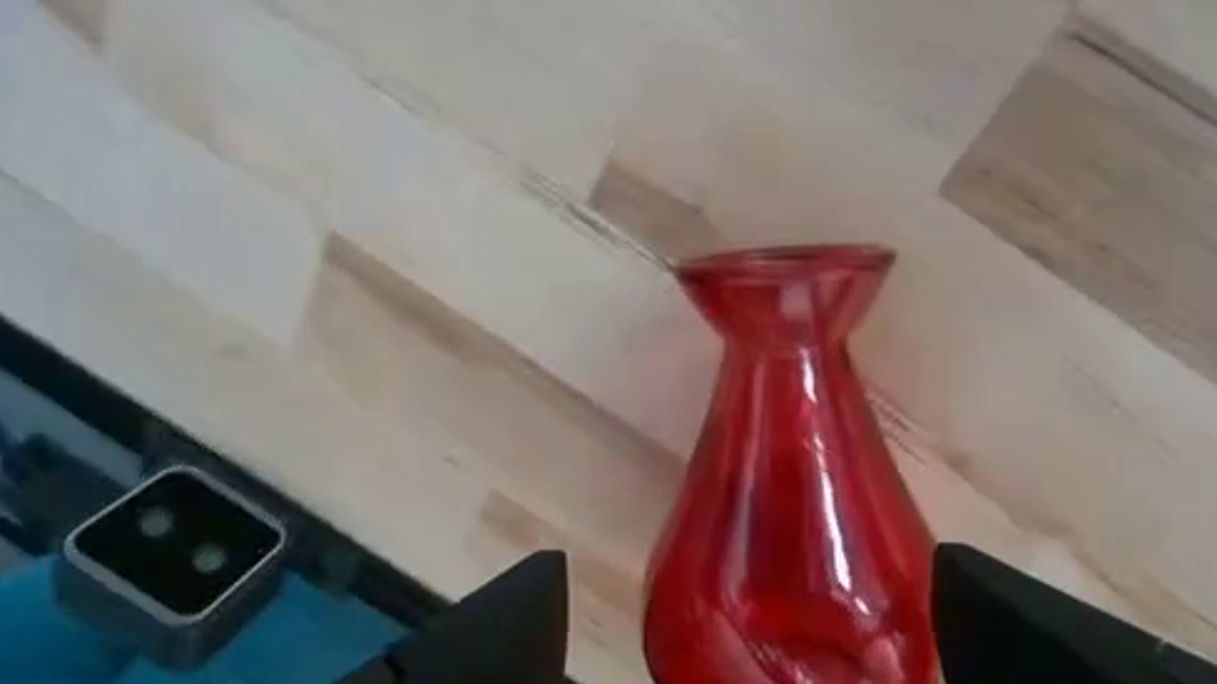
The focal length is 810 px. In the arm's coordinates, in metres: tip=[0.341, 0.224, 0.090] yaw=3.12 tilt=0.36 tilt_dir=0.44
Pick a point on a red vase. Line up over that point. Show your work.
Red vase: pixel (790, 645)
Going straight down, the gripper lands at: (823, 412)
Error right in the image ≈ 0.002 m
Error up in the image ≈ -0.040 m
Image right, in the arm's axes = (cos(yaw), sin(yaw)) = (cos(3.12), sin(3.12)) = (-1.000, 0.022)
Image up, in the arm's axes = (-sin(yaw), cos(yaw)) = (-0.022, -1.000)
Move = error right × image right + error up × image up = 0.002 × (-1.000, 0.022) + (-0.040) × (-0.022, -1.000) = (-0.001, 0.040) m
Goal = tip + move = (0.341, 0.224) + (-0.001, 0.040) = (0.340, 0.264) m
Distance to move = √((-0.001)² + 0.040²) = 0.040 m
Lined up before the move (within 0.02 m)? 0.040 ≥ 0.02, so no
